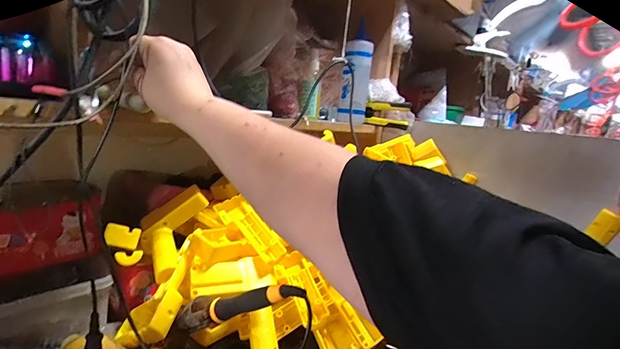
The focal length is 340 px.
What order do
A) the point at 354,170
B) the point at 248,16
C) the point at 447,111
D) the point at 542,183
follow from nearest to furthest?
the point at 354,170 < the point at 248,16 < the point at 542,183 < the point at 447,111

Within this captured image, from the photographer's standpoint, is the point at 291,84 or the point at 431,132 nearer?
the point at 291,84

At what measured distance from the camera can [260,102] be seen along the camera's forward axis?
60.8 centimetres

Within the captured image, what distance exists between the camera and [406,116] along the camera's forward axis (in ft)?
2.454

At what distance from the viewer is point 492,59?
1283 millimetres

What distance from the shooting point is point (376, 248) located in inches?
8.05

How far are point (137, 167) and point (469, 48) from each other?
1.117 metres

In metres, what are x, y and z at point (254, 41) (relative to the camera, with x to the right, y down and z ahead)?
(-0.093, -0.222, 0.559)

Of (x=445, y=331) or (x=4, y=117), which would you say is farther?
(x=4, y=117)

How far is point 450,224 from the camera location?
0.192m

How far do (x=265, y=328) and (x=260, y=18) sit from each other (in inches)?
18.37

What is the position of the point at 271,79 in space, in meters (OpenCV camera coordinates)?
(-0.072, -0.178, 0.629)

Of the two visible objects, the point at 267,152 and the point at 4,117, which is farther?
the point at 4,117

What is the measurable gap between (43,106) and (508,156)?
75.0cm

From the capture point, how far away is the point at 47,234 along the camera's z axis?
0.443m

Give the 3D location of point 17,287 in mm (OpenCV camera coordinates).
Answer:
(-430, 166, 490)

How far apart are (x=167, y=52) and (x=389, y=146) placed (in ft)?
1.442

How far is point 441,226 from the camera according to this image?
192 mm

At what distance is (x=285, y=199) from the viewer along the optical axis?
0.248 metres

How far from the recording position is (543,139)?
605 mm

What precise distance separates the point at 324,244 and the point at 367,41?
0.613m

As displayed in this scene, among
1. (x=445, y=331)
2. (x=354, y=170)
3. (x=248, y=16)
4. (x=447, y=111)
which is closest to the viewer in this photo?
(x=445, y=331)

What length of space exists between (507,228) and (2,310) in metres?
0.487
